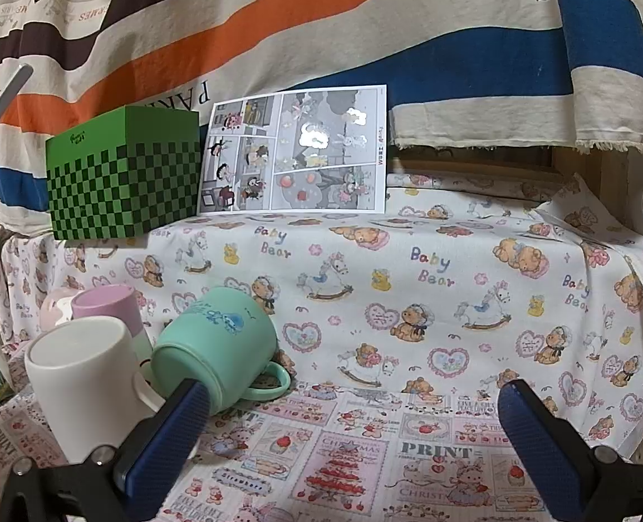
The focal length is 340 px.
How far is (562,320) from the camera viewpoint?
0.232m

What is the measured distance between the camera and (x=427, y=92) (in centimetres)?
29.8

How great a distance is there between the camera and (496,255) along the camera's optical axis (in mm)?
234

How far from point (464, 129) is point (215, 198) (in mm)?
284

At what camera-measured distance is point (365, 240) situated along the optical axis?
0.858ft

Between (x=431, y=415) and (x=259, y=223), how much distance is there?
225 mm

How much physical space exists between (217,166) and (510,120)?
0.325 meters

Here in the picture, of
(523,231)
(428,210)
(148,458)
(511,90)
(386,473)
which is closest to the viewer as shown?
(148,458)

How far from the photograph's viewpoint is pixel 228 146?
0.395 meters

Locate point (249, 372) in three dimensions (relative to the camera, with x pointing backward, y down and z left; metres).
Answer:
(-0.265, 0.090, 0.060)

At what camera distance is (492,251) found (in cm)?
23.5

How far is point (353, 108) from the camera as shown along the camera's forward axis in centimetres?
36.6

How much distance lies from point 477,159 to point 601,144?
8.24 inches

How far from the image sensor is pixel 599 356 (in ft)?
0.673

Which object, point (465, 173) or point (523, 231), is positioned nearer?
point (523, 231)

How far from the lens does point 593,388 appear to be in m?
0.230

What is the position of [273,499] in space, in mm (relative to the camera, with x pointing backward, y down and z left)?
(-176, 149, 34)

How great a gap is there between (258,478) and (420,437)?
0.125 meters

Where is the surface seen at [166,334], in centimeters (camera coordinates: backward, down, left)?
(-24.6, 5.5, 12.3)

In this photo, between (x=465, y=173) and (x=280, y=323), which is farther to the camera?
(x=465, y=173)

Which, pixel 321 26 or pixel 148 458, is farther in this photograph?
pixel 321 26

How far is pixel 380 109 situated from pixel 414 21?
11.4cm

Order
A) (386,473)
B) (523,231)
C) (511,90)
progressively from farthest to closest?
1. (523,231)
2. (511,90)
3. (386,473)
